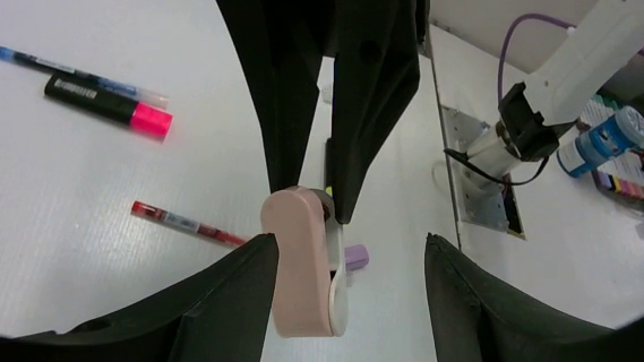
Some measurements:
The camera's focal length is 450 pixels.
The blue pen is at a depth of 15.3 inches.
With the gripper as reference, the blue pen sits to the left.
